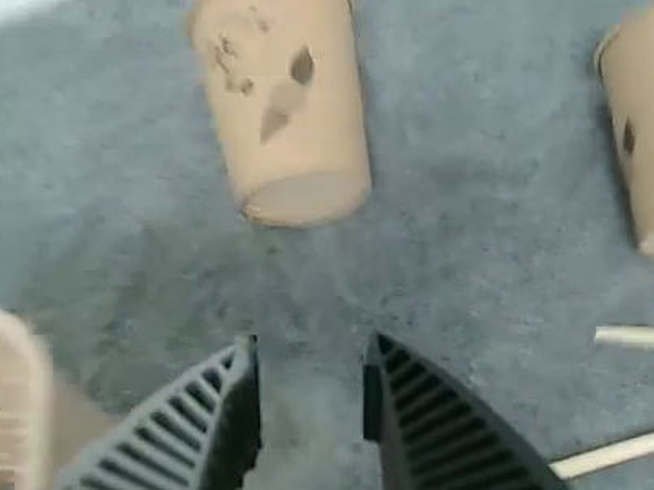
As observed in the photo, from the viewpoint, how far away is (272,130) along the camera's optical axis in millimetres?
233

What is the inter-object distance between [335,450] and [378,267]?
0.202 ft

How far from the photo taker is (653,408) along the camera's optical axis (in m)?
0.235

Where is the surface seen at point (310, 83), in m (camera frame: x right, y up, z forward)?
(-0.005, 0.052, 0.234)

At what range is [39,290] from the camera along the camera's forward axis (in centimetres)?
26.5

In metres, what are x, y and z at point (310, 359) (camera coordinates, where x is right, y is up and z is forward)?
(-0.005, -0.038, 0.242)

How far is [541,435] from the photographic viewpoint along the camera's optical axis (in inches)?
9.16

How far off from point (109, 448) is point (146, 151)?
196mm

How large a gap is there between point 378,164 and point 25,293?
0.136 metres

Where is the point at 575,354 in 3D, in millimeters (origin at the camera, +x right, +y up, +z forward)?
(80, -35, 238)

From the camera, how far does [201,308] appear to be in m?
0.253

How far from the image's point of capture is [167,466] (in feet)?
0.308

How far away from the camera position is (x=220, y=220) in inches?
10.36

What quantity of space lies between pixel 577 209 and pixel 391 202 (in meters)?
0.063

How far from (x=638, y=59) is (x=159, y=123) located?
0.172 m

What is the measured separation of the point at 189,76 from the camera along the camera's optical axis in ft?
0.942

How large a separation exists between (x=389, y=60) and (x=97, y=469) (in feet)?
0.680

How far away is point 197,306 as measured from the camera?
25.3 centimetres
